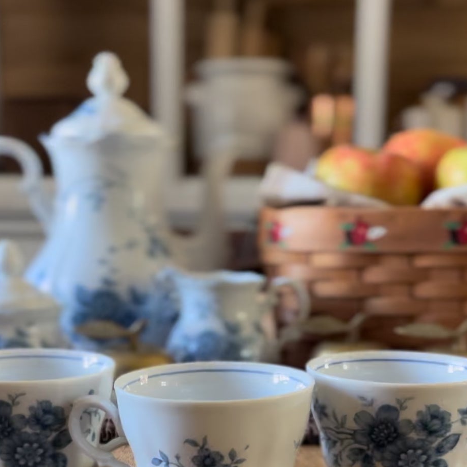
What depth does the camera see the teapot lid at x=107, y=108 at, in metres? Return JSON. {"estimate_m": 0.942}
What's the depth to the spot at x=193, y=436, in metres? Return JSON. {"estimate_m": 0.644}
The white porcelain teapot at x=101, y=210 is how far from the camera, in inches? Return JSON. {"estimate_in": 37.2}
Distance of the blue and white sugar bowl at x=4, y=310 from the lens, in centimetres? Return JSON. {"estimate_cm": 84.1}
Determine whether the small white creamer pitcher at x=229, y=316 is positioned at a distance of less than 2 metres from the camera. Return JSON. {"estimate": true}
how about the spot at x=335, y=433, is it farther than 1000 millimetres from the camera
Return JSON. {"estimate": false}
